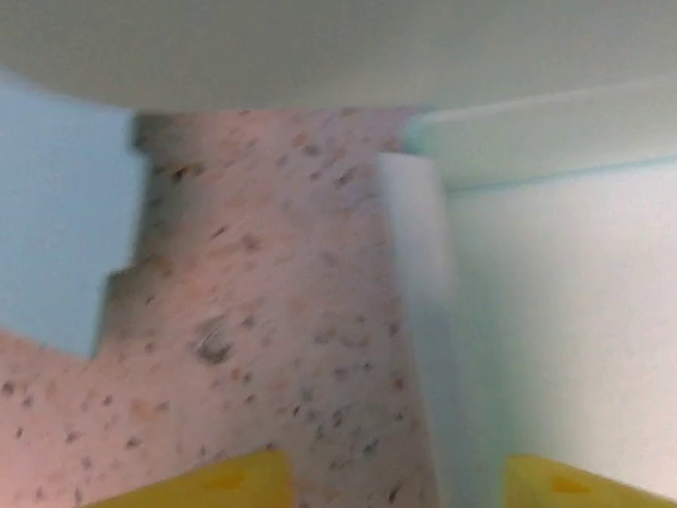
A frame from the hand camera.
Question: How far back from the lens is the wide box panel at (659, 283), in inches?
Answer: 4.2 inches.

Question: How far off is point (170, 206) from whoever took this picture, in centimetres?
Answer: 11.5 centimetres.

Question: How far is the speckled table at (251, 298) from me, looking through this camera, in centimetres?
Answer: 11.3 centimetres.

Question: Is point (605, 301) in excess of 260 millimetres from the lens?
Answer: No.

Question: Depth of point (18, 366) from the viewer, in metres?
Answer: 0.117 metres.

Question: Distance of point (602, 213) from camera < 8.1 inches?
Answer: Yes.

